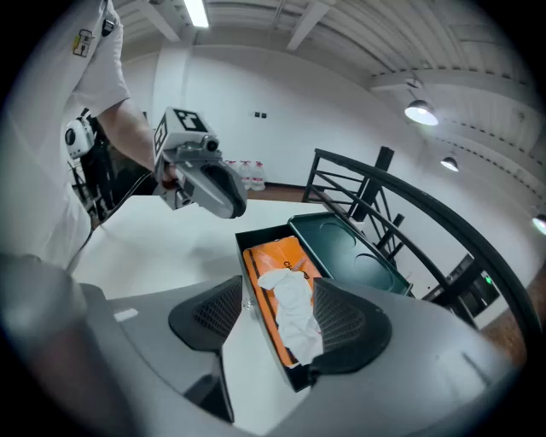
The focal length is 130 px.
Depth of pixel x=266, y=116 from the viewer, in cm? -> 203.0 centimetres
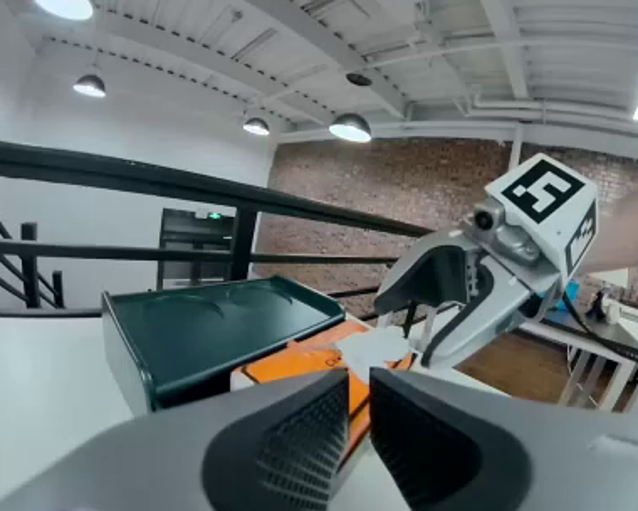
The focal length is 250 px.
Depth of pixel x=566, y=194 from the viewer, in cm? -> 13.1 centimetres
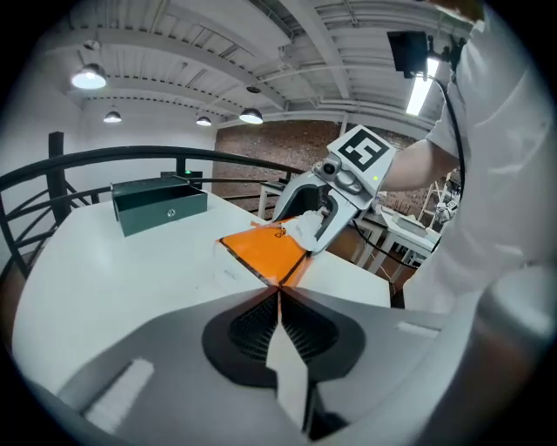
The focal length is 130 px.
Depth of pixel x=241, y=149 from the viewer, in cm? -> 405.9 centimetres
